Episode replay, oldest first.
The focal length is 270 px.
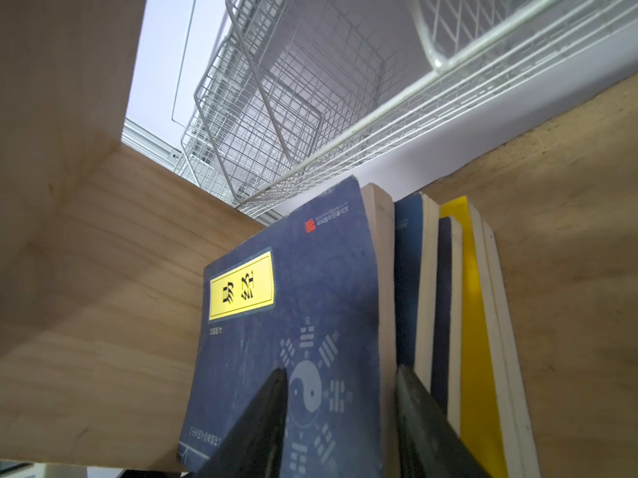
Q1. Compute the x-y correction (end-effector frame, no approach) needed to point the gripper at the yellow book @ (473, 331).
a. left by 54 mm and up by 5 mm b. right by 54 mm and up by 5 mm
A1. b.

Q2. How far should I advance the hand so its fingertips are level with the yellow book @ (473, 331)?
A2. 17 mm.

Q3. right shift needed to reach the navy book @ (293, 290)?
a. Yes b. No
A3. b.

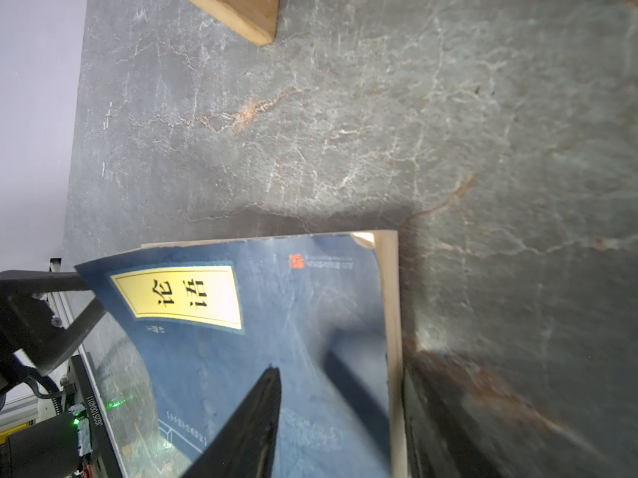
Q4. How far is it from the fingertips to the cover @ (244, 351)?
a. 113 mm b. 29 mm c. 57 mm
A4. c.

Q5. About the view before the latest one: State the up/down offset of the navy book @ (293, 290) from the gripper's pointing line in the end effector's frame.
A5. Up by 5 mm.

